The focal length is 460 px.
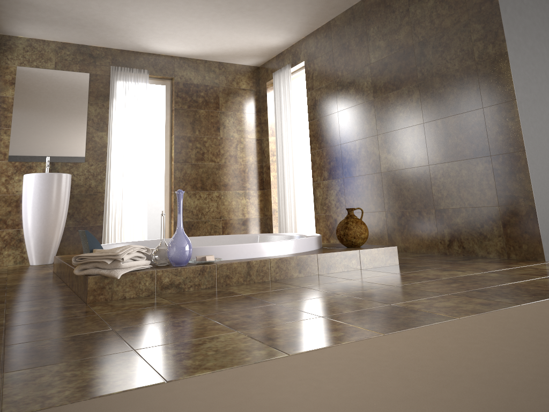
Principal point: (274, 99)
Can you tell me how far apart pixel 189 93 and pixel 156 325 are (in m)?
4.64

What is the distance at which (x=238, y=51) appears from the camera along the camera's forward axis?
20.2ft

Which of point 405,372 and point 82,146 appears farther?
point 82,146

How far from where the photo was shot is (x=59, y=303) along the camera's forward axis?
2.25 m

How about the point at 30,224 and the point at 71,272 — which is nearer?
the point at 71,272

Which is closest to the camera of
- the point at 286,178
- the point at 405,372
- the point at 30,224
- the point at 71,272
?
the point at 405,372

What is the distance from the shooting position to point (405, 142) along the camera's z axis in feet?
13.5

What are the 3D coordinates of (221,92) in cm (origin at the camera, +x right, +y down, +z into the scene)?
(-74, -10, 640)

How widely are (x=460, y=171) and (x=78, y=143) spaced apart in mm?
4100

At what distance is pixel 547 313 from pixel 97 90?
5130 millimetres

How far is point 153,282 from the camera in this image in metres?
2.38

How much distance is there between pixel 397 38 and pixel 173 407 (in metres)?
3.83

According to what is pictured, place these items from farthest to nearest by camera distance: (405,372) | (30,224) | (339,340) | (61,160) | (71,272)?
(61,160) → (30,224) → (71,272) → (339,340) → (405,372)

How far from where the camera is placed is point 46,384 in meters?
1.10

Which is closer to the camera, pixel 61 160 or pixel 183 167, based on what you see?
pixel 61 160

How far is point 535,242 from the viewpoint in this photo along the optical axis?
3.03 m

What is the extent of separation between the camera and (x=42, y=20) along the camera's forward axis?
4.93 m

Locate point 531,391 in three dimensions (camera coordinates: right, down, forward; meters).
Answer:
(0.51, 0.58, 0.93)

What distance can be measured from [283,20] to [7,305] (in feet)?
12.4

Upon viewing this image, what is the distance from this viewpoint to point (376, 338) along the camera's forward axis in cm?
137

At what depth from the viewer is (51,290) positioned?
2.73 metres

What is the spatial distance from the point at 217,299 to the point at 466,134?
92.1 inches

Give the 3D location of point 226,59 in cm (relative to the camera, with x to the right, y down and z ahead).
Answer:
(-67, -55, 644)
